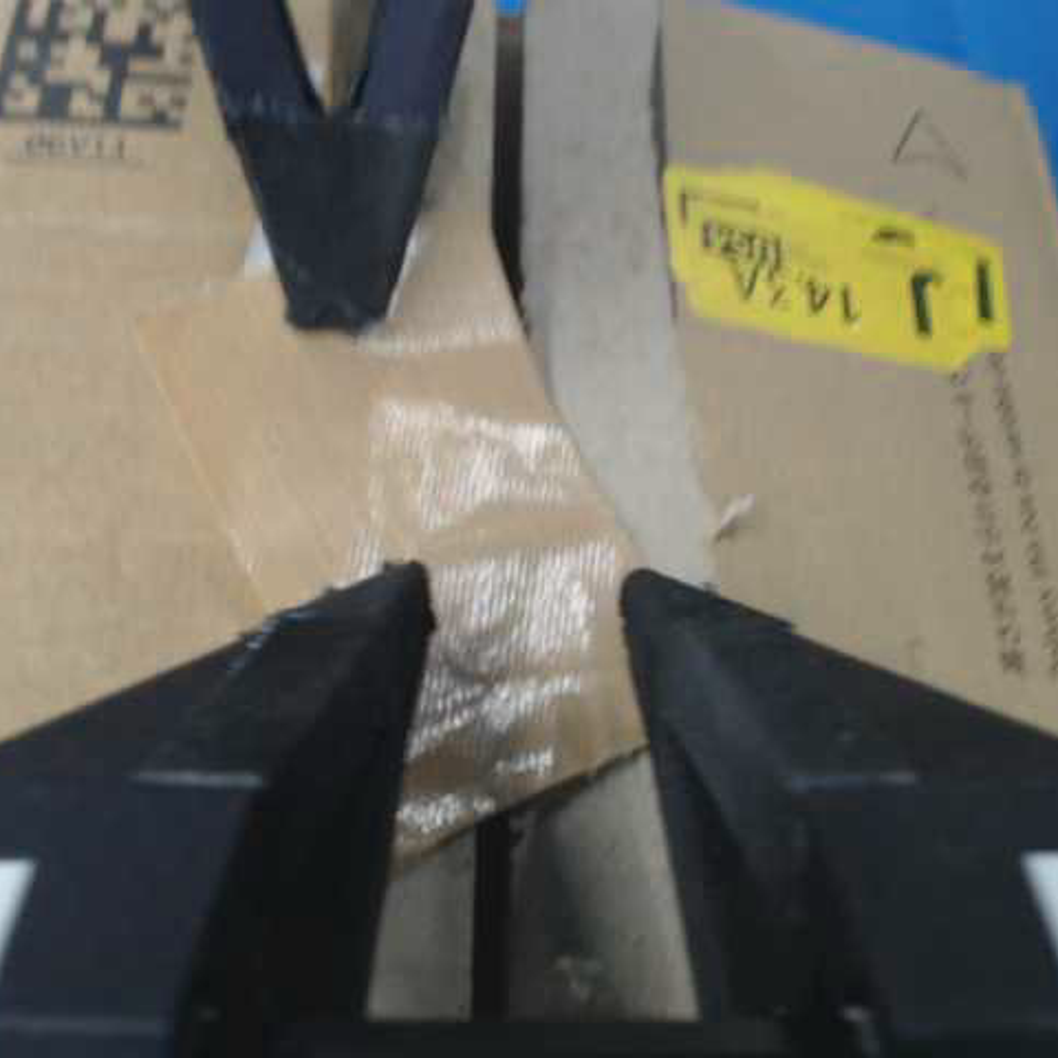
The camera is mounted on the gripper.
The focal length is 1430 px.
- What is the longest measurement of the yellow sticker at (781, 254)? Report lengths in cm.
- In real life, the yellow sticker at (781, 254) is about 6.0cm long.
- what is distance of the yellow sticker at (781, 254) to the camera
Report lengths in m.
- The z-distance from the camera to the yellow sticker at (781, 254) is 0.232m.
